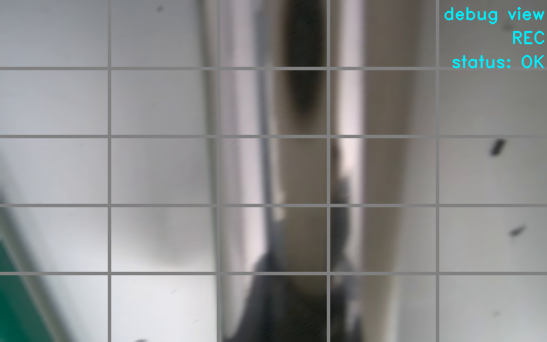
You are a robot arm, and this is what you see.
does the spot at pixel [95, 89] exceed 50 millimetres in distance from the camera yes
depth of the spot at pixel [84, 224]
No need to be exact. 115 millimetres
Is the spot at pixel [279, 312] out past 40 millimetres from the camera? yes
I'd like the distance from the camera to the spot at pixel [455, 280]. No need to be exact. 89 millimetres
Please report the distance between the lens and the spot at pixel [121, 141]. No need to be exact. 99 millimetres
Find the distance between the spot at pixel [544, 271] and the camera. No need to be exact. 82 millimetres
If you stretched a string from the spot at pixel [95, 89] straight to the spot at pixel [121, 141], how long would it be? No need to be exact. 15 millimetres
